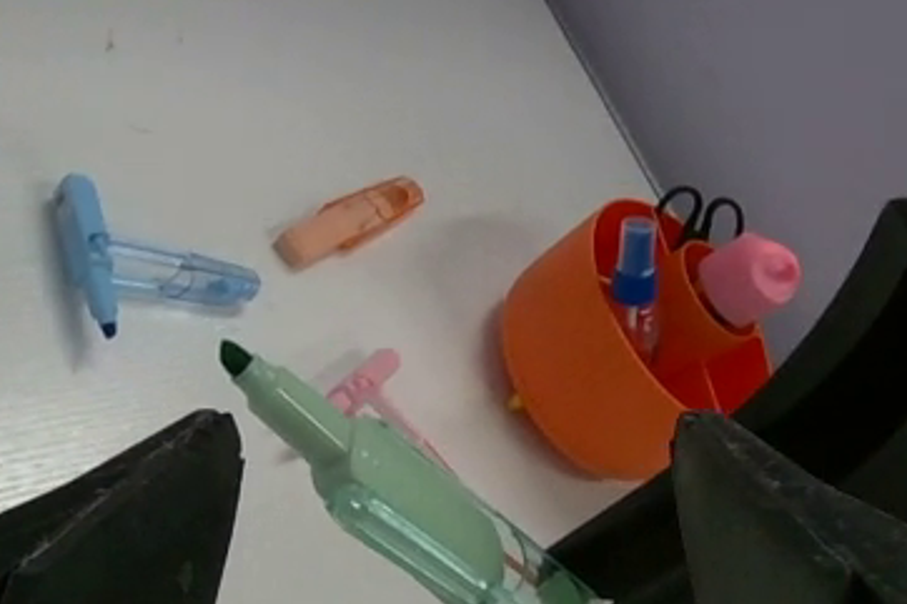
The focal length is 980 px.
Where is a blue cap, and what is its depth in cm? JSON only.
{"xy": [637, 244], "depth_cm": 47.2}
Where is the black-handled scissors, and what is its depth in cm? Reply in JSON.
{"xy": [697, 214], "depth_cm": 57.8}
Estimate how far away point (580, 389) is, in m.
0.507
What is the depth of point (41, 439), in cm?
36.1
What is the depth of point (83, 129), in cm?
44.6
